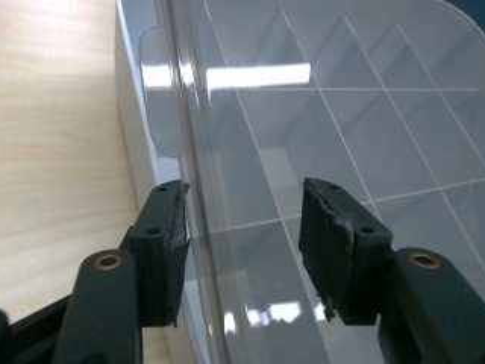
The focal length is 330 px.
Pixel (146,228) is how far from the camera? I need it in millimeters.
About 75 millimeters.
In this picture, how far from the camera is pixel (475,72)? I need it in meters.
About 0.286 meters.
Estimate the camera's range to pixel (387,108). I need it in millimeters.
About 236 millimeters.
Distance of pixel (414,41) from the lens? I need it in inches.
About 10.9 inches.
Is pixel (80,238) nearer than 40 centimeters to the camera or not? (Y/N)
Y.
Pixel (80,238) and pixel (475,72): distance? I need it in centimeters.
About 32.6 centimeters.
